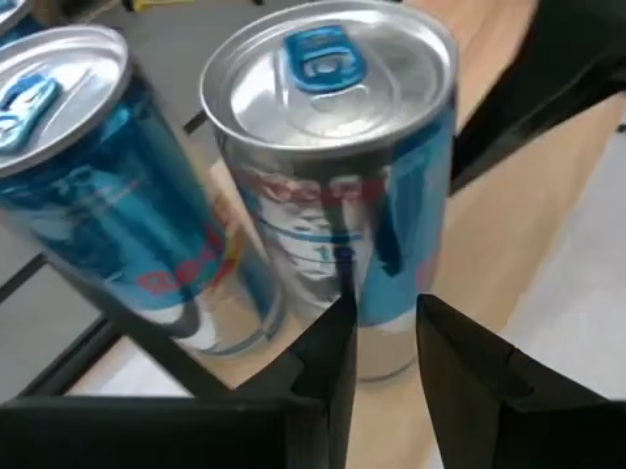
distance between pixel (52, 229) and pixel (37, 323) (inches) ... 65
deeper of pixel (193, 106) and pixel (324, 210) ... pixel (193, 106)
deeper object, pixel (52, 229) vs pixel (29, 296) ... pixel (29, 296)
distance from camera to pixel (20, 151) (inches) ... 4
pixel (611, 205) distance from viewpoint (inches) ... 14
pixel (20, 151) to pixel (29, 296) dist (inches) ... 68
